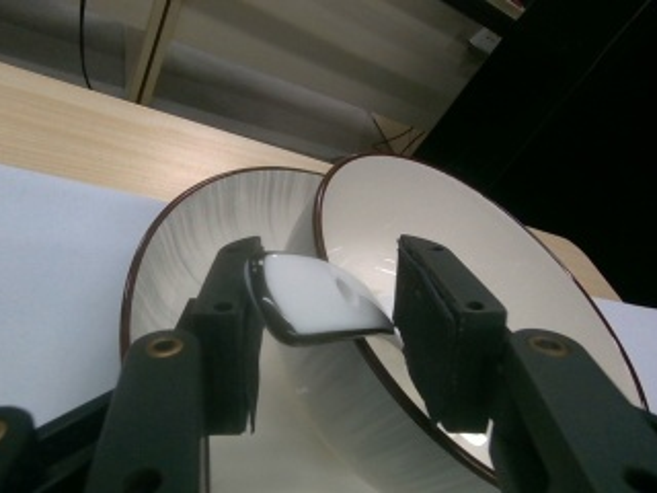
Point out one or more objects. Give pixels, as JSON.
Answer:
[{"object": "white spoon", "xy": [319, 298]}]

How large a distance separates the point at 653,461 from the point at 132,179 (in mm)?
224

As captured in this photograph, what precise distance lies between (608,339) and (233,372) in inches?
5.33

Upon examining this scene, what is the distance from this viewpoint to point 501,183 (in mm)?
1353

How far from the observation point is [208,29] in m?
1.22

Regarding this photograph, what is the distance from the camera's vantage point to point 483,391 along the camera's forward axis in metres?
0.07

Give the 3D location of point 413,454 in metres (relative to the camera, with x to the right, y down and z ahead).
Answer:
(0.017, 0.043, 0.093)

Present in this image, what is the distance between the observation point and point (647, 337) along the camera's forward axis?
37.9 centimetres

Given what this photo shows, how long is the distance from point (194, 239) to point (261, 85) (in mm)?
1824

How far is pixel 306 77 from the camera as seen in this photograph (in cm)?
145.7

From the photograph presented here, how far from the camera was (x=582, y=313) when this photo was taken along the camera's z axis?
0.16m

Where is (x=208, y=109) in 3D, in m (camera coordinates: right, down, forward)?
(-0.425, -0.482, 1.533)

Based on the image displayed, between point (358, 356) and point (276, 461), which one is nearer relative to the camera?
point (358, 356)

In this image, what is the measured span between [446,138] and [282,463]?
1246 millimetres

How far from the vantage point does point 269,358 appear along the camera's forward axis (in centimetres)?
15.9

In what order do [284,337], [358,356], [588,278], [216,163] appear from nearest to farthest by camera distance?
[284,337] < [358,356] < [216,163] < [588,278]

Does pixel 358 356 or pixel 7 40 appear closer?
pixel 358 356

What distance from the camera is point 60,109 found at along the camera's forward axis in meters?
0.22
